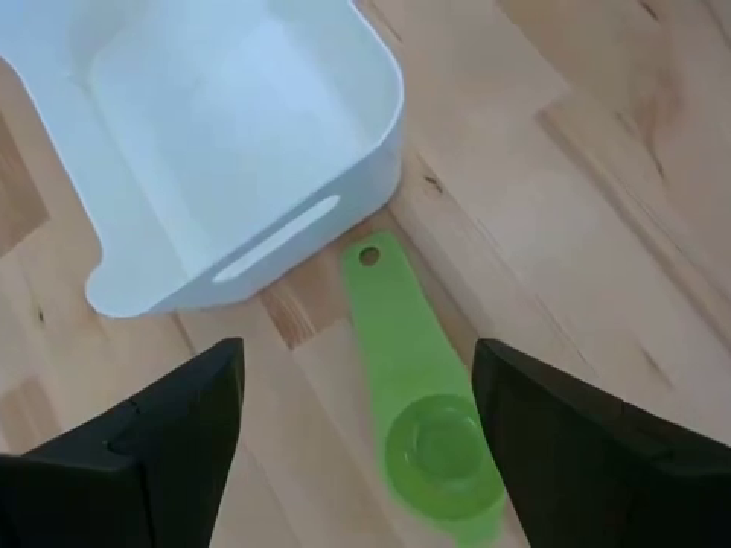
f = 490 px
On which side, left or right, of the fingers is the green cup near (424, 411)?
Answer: Right.
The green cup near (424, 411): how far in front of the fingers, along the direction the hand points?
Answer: 7.7 cm.
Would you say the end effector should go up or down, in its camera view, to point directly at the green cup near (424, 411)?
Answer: Down.
